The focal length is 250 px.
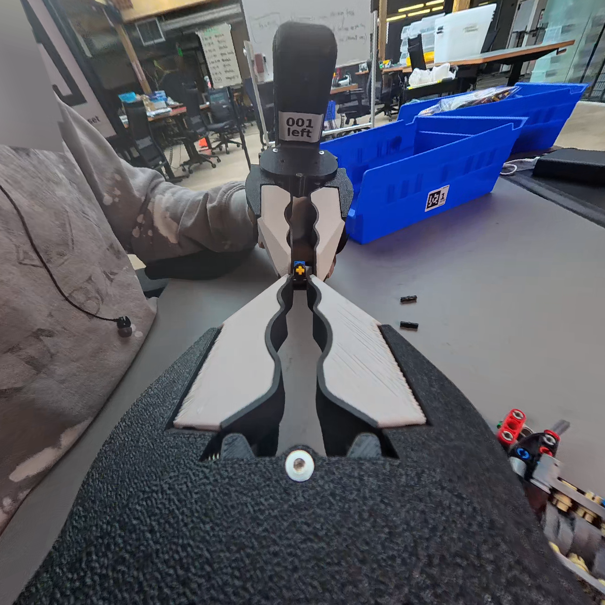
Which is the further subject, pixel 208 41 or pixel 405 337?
pixel 208 41

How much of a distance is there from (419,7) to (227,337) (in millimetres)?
7489

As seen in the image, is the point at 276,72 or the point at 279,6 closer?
the point at 276,72

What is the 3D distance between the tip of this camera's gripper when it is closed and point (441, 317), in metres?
0.168

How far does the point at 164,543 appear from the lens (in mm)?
42

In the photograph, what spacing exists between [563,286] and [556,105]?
49.2 centimetres

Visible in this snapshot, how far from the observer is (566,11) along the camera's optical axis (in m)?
3.692

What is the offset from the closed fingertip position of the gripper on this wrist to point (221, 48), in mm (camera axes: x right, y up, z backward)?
(-585, 1824, -1686)

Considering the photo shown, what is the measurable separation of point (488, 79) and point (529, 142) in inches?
246.72

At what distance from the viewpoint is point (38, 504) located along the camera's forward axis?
0.592 feet

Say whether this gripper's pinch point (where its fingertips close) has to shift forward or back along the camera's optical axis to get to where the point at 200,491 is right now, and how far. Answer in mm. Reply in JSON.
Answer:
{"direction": "back", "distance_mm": 105}

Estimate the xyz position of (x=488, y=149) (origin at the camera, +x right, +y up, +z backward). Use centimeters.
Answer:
(26.5, 21.7, -36.1)

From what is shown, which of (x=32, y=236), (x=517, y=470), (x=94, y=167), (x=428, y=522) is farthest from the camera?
(x=94, y=167)

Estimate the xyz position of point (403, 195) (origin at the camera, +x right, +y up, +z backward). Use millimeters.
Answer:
(136, 144, -343)

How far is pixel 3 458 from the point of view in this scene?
17.9 cm

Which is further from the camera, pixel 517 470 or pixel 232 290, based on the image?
pixel 232 290

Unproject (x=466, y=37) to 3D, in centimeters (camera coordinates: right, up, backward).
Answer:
(201.3, 325.4, -311.5)

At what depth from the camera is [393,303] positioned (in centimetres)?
27.3

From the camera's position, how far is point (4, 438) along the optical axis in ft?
0.584

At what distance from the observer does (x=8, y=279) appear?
0.186 m

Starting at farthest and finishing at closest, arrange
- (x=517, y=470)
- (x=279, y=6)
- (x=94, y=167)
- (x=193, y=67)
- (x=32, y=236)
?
(x=193, y=67)
(x=279, y=6)
(x=94, y=167)
(x=32, y=236)
(x=517, y=470)

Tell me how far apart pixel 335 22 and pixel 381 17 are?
4.531 metres

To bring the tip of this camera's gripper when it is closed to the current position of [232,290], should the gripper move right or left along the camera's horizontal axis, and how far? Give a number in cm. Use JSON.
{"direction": "left", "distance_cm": 9.4}

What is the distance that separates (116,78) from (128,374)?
23.074 ft

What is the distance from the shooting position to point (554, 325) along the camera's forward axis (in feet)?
0.722

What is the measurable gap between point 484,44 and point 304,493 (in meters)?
5.262

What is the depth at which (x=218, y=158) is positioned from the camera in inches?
171.00
